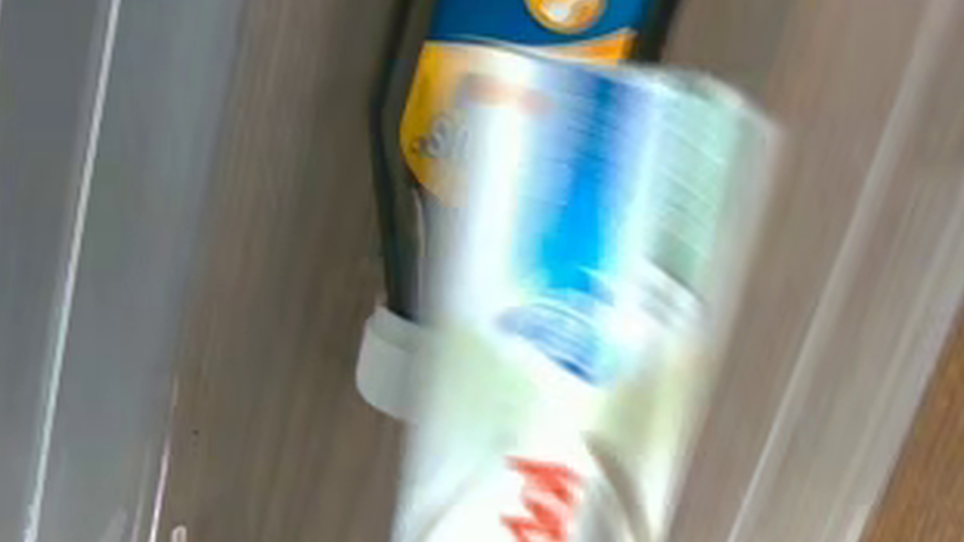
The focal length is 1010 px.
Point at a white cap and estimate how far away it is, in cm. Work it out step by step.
Position in the image: (389, 342)
Edge pixels: (381, 410), (394, 315)
Size in the image = sqrt((394 - 381)^2 + (410 - 315)^2) = 96 px
Physical size ≈ 2.1 cm
Distance = focal length * physical size / size in the image = 1010 * 2.1 / 96 = 22.1 cm
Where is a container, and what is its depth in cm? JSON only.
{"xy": [156, 450], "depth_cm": 24.7}
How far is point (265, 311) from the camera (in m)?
0.237
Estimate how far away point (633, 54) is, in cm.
17.8
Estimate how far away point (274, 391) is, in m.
0.243
